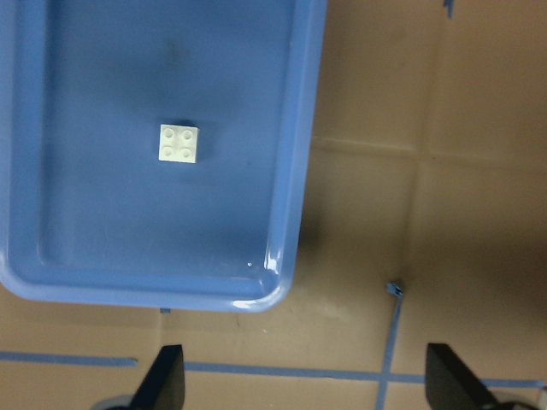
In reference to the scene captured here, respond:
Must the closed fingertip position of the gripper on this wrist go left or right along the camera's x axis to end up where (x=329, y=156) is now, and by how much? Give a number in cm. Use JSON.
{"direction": "right", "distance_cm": 4.0}

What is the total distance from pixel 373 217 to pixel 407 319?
119 mm

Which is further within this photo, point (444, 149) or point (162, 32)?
point (444, 149)

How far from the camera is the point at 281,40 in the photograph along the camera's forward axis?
1.211 feet

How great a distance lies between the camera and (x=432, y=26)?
38.3 centimetres

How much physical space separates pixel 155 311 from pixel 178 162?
14.9 cm

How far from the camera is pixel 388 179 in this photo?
0.399m

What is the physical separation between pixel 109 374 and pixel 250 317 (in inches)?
6.00

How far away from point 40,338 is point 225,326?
0.588 feet

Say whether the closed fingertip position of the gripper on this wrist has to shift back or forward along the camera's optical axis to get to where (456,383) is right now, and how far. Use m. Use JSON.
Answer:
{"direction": "back", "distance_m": 0.041}

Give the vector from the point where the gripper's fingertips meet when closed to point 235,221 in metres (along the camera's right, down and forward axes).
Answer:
(-0.052, -0.043, 0.228)

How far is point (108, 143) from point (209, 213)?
113 mm

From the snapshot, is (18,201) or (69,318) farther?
(69,318)

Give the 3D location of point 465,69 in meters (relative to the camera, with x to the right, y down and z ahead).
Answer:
(0.188, -0.136, 0.392)

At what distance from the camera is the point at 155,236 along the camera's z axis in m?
0.382

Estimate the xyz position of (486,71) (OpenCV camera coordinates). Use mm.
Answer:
(210, -135, 394)

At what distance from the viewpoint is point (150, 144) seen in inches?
14.57

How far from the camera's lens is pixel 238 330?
15.94 inches

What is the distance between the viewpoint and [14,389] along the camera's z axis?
39.0cm

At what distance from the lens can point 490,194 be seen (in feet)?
1.354

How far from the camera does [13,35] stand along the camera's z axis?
12.47 inches

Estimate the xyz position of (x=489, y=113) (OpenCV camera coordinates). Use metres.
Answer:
(0.216, -0.095, 0.401)

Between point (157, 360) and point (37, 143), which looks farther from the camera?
point (37, 143)

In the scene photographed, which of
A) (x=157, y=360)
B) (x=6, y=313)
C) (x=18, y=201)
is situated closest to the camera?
(x=157, y=360)

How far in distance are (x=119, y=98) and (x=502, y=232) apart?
408 millimetres

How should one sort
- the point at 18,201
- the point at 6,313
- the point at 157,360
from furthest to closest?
the point at 6,313
the point at 18,201
the point at 157,360

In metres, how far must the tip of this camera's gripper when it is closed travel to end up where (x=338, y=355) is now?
0.285
